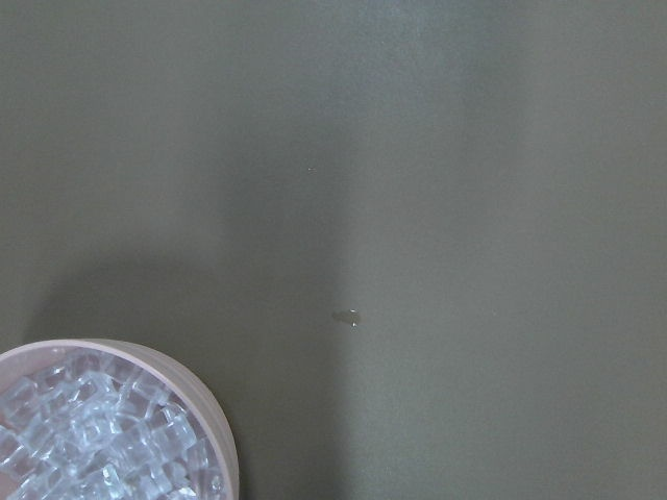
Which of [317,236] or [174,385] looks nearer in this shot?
[174,385]

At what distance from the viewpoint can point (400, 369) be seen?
1.200 ft

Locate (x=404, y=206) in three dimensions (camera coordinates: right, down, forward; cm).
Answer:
(5.3, -3.1, 36.2)

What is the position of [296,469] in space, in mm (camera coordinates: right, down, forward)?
(-30, 172, 375)

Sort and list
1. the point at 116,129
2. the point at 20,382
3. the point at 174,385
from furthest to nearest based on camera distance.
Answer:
the point at 116,129 → the point at 20,382 → the point at 174,385

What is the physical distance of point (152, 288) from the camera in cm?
38.2

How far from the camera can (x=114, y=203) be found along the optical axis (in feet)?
1.257

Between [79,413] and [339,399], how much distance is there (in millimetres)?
182

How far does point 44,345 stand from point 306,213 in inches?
7.62

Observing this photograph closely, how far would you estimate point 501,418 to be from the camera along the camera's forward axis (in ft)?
1.180

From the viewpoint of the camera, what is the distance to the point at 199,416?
0.282m

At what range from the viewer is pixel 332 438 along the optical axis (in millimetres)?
372

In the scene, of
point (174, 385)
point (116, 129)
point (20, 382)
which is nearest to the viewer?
point (174, 385)

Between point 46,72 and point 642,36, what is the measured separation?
45.4 cm

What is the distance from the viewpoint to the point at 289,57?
1.205 ft

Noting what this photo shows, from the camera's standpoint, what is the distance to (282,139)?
0.369 metres

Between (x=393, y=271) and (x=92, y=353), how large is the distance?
22.0 centimetres

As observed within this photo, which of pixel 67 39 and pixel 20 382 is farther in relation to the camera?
pixel 67 39

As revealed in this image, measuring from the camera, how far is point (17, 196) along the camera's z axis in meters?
0.391

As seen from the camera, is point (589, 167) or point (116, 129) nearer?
point (589, 167)

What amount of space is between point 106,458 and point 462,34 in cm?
38.9

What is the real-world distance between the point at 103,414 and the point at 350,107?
278mm

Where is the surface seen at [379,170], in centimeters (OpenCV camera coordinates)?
(3.4, -5.9, 36.3)
